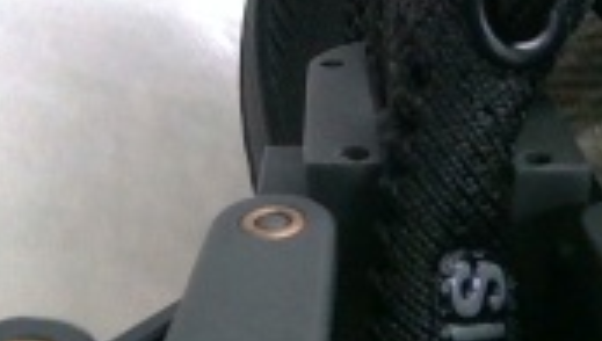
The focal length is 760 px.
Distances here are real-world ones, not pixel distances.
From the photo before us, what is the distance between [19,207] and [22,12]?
14.1 cm

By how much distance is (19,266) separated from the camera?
13.99 inches

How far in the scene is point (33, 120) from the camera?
412mm

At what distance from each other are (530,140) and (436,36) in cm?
1.7

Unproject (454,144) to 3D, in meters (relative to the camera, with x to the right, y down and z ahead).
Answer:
(0.017, -0.003, 0.083)

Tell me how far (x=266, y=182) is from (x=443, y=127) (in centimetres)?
2.3

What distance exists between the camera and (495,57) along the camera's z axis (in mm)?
83

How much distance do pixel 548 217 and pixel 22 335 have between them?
2.15 inches

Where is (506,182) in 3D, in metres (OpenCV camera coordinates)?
(0.023, 0.001, 0.083)

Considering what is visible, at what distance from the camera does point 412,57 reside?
0.283ft

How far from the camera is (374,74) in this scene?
4.00 inches

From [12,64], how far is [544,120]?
0.389m

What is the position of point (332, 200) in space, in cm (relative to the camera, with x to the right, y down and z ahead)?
(0.4, 0.3, 8.7)

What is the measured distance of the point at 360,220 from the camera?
8.7 centimetres

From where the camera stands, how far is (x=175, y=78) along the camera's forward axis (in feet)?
1.645

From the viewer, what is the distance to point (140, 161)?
438 millimetres

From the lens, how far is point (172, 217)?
42.7 centimetres

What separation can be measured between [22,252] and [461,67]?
12.44 inches
